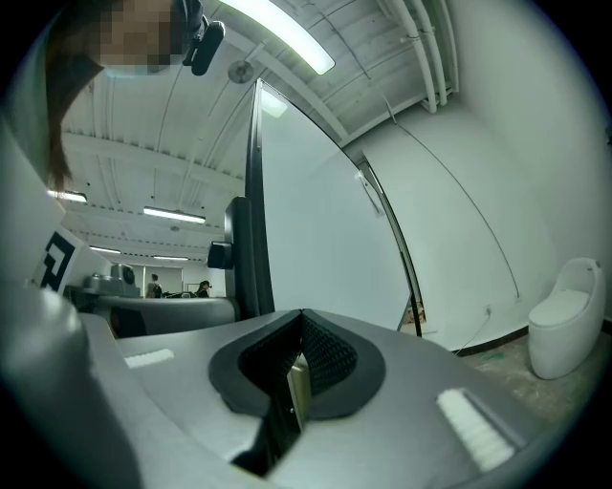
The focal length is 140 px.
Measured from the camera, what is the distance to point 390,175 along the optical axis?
1290mm

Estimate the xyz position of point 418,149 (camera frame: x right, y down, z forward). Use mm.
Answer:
(1134, -898, 1081)

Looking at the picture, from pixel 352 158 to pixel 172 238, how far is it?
14.417ft

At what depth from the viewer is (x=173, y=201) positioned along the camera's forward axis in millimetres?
1926

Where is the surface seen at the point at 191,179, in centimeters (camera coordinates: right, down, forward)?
(-162.0, -86.1, 166.6)

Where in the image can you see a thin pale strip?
(297, 387)

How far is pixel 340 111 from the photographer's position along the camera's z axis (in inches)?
49.52

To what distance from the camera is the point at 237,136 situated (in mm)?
1333

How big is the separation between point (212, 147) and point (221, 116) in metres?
0.43

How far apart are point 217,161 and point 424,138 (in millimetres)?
2410

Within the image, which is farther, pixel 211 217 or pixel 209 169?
pixel 211 217

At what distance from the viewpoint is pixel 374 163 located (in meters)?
1.42

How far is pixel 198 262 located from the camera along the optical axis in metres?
4.44

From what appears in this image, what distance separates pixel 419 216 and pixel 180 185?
118.27 inches

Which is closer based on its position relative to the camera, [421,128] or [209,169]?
[421,128]

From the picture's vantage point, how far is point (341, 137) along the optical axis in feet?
4.74

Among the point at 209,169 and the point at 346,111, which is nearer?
the point at 346,111

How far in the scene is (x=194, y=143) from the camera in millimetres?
1226

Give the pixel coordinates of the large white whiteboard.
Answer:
[316,221]
